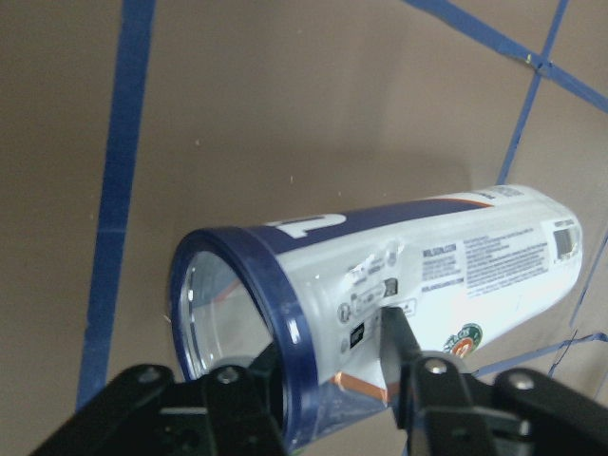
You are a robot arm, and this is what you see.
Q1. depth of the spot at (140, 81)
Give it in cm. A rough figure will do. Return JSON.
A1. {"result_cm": 15}

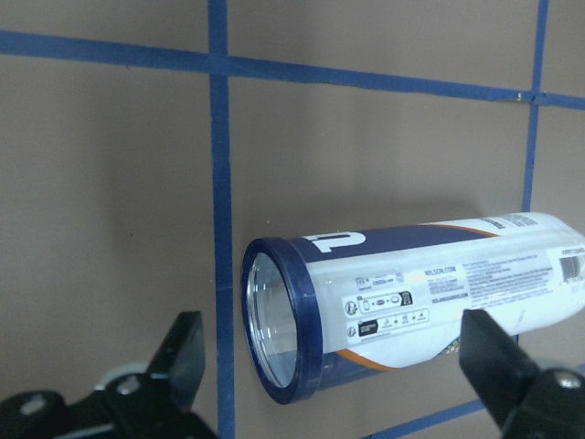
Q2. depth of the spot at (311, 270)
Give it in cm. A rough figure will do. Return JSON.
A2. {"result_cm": 18}

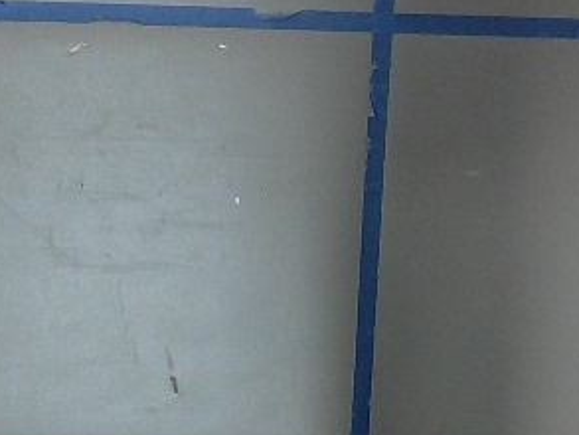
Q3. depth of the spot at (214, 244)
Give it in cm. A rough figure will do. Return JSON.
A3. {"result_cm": 48}

